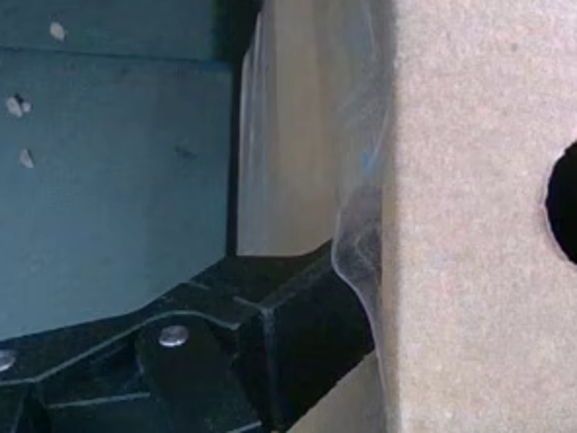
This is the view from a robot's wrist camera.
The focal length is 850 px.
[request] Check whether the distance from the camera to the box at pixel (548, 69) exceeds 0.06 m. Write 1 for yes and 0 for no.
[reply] 1
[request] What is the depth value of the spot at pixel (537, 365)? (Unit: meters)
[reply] 0.101 m
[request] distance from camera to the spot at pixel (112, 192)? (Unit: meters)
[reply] 0.407 m
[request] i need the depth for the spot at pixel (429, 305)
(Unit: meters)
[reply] 0.101 m
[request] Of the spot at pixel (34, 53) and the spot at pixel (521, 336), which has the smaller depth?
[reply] the spot at pixel (521, 336)
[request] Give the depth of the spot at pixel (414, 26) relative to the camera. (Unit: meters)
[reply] 0.104 m
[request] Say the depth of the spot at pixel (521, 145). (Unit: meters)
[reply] 0.103 m
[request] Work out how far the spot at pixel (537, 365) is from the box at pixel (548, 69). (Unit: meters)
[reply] 0.037 m
